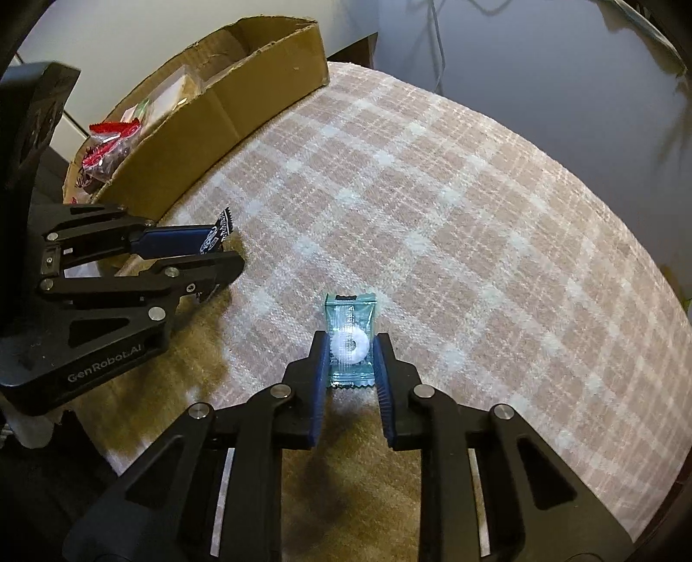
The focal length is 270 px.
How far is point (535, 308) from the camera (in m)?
0.12
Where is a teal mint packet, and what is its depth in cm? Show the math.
Position in the image: (349, 314)
Edge pixels: (350, 295), (352, 387)
Size in pixels = sqrt((352 - 350)**2 + (387 - 295)**2) = 92 px
Physical size ~ 4.4 cm
Depth = focal length * physical size / size in pixels = 270 * 4.4 / 92 = 12.9 cm
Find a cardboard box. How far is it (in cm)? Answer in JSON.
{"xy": [270, 61], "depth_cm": 13.6}
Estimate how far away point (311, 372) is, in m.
0.09
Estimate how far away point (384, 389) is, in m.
0.09
